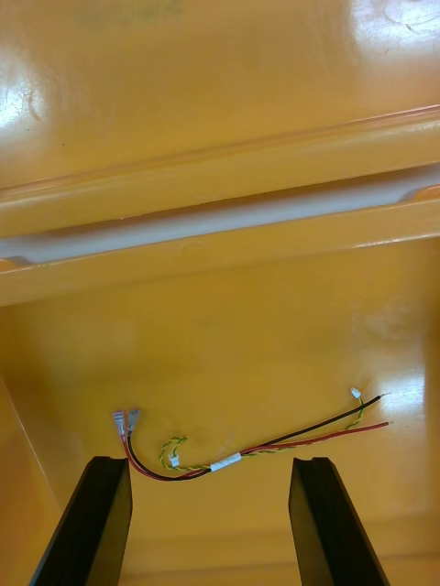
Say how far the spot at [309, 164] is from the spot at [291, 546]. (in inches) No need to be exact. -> About 11in.
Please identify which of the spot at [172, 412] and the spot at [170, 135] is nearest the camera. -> It's the spot at [170, 135].
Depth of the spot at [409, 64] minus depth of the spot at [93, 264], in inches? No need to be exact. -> By about 1in.
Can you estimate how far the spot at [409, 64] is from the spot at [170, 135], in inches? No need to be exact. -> I get 5in.
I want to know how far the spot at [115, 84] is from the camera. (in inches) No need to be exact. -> The camera is 7in from the spot at [115, 84].
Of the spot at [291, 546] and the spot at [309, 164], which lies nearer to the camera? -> The spot at [309, 164] sits closer.
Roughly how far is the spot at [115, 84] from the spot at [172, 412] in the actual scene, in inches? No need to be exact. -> roughly 8in
